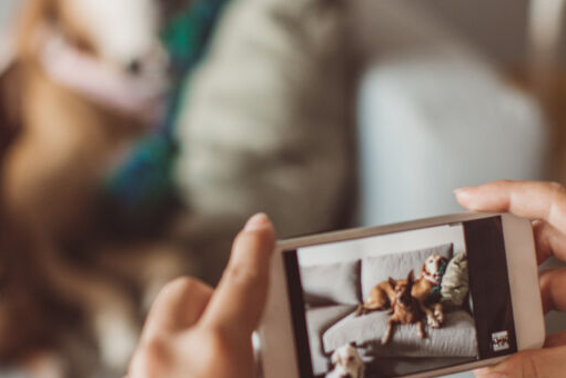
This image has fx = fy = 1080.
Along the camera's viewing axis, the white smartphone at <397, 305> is 50.5 cm out.
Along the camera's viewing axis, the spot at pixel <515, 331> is 53.4 cm out.
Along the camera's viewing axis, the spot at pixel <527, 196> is 53.2 cm out.
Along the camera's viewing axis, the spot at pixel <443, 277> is 51.7 cm out.
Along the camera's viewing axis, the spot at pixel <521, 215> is 53.3 cm out.
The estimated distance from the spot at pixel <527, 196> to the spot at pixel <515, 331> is 6.7 cm.
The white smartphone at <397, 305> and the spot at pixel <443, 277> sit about 3.0 cm from each other.
